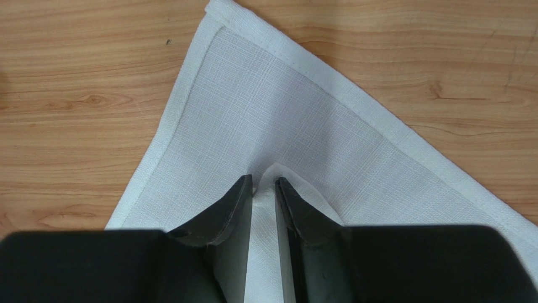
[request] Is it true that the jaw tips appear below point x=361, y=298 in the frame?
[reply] No.
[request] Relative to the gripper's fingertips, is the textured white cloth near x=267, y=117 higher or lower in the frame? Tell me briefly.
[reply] The textured white cloth near x=267, y=117 is higher in the frame.
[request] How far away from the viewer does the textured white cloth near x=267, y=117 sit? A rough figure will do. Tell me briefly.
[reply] Estimated at 5 in.
